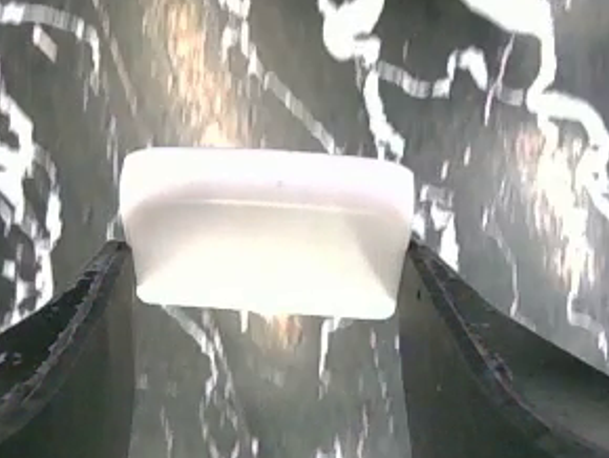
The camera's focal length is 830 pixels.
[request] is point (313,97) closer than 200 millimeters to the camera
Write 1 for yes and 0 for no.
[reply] 0
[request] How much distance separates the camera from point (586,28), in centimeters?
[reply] 23.3 centimeters.
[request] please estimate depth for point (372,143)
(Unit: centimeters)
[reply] 25.8 centimeters.
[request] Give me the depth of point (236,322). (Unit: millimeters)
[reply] 292 millimeters.
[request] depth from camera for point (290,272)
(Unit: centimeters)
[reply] 14.8 centimeters.
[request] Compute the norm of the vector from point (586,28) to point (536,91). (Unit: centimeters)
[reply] 2.3 centimeters.
